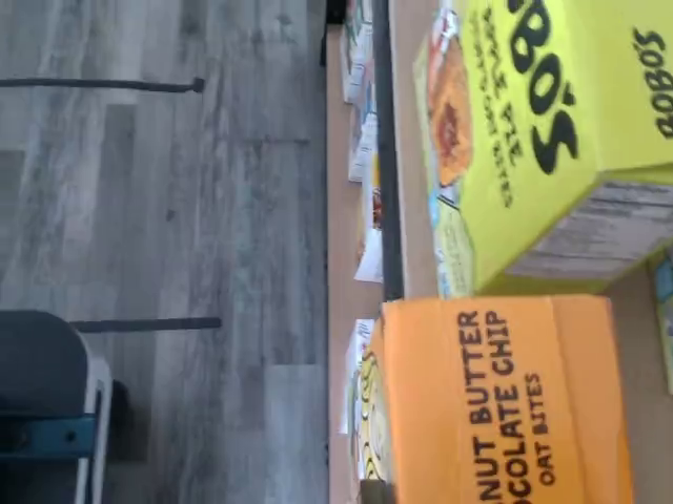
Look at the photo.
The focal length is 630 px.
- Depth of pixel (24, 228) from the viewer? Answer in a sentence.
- I'd estimate 1.077 m.
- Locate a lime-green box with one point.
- (536, 147)
